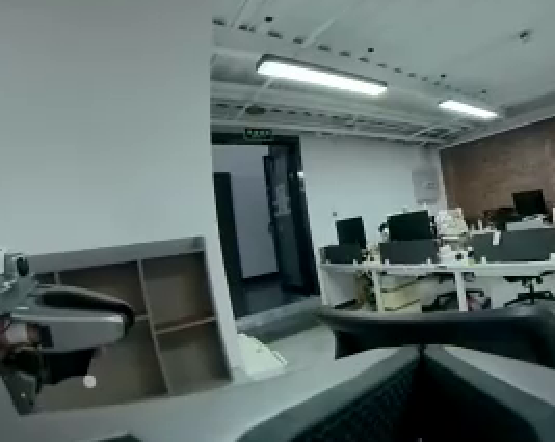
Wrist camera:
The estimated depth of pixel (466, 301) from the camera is 99.8 in.
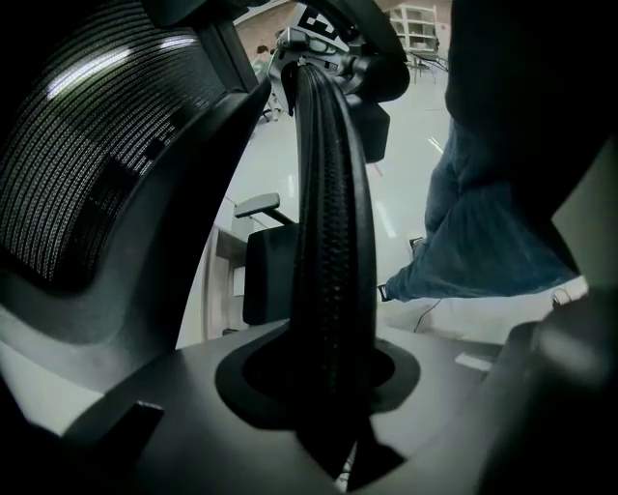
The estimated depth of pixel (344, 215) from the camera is 2.6 in.
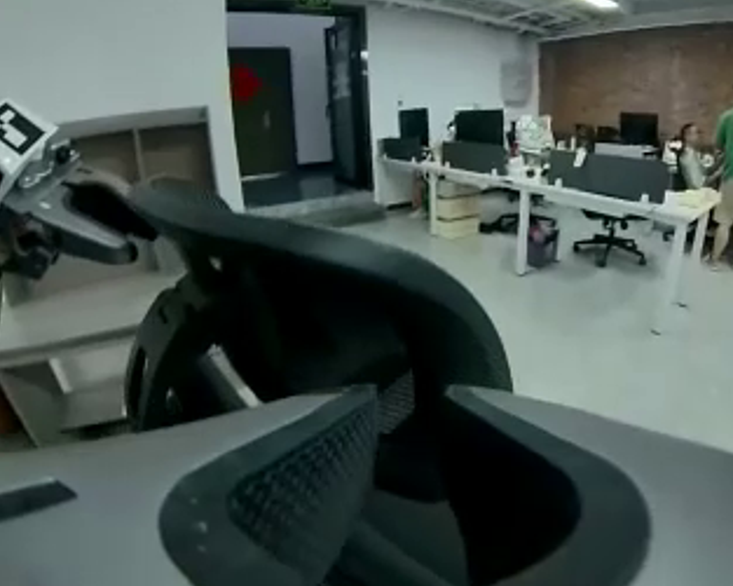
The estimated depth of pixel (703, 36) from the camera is 93.1 in.
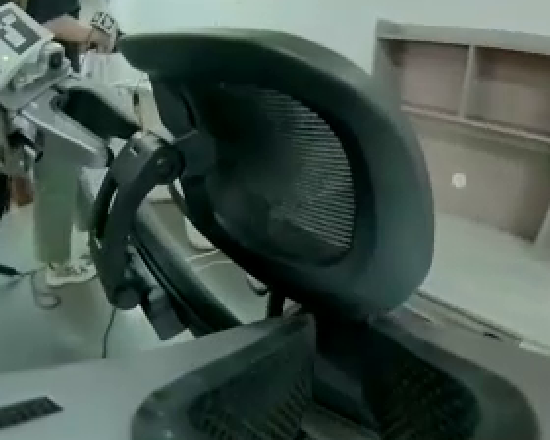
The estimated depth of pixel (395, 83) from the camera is 35.1 in.
